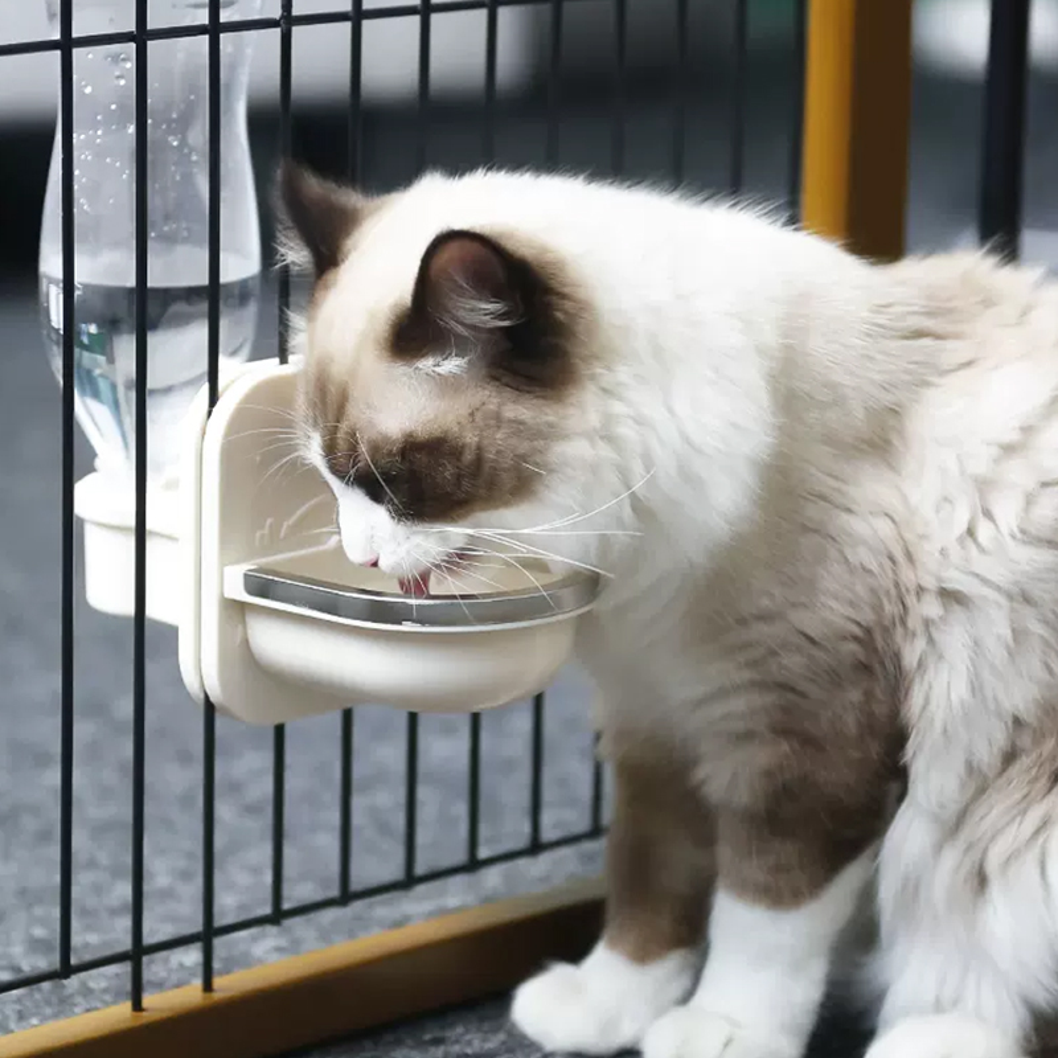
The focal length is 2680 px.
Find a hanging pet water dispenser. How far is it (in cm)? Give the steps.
Location: (307, 587)
Opposite edges: (81, 484), (545, 683)
Span in pixels = sqrt((545 - 81)^2 + (683 - 484)^2) = 505 px
Actual span ≈ 17.2 cm
Distance = focal length * actual span / span in pixels = 2680 * 17.2 / 505 = 91.3 cm
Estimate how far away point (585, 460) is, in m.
0.859
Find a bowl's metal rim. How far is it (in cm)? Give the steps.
Location: (427, 607)
Opposite edges: (245, 591), (591, 605)
Span in pixels = sqrt((591 - 245)^2 + (605 - 591)^2) = 346 px
Actual span ≈ 11.4 cm
Distance = focal length * actual span / span in pixels = 2680 * 11.4 / 346 = 88.3 cm
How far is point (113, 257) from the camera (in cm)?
97.0
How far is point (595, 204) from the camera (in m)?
0.891
